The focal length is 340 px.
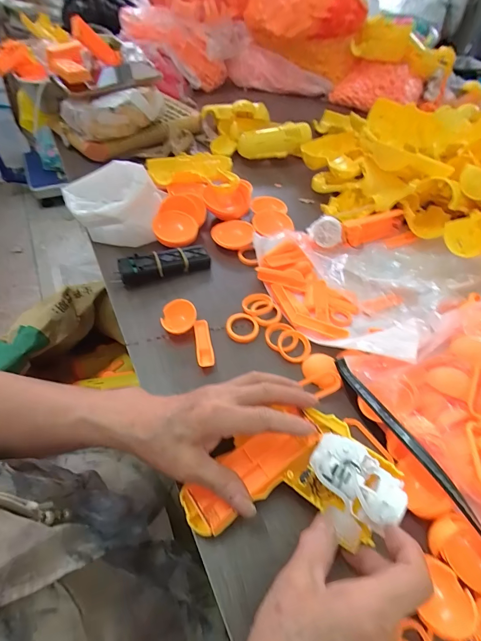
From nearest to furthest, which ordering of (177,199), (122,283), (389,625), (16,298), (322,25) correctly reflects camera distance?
(389,625), (122,283), (177,199), (322,25), (16,298)

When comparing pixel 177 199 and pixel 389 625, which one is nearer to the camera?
pixel 389 625

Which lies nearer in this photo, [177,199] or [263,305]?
[263,305]

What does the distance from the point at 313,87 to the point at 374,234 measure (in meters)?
0.634

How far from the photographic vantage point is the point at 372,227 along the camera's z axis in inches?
18.82

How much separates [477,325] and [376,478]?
194 mm

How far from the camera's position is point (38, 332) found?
1.763ft

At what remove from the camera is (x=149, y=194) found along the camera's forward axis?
0.420m

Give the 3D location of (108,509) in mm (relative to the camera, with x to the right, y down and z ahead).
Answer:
(-124, 177, 319)

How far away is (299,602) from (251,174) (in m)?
0.606

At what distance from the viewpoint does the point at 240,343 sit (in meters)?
0.370

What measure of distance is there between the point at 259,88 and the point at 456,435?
939 millimetres

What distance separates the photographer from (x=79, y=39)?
0.606m

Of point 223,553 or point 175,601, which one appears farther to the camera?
point 175,601

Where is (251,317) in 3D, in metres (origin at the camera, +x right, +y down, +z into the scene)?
(0.013, -0.003, 0.382)

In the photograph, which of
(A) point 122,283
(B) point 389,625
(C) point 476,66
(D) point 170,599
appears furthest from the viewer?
(C) point 476,66

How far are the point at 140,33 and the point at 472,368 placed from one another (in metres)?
1.011

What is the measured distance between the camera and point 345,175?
1.768ft

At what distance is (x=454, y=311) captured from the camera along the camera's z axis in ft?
1.255

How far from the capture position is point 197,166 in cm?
53.8

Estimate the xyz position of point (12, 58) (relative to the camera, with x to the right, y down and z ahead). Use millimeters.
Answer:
(-426, -491, 636)

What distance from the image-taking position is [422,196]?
1.648 ft

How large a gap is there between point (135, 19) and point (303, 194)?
2.135 feet
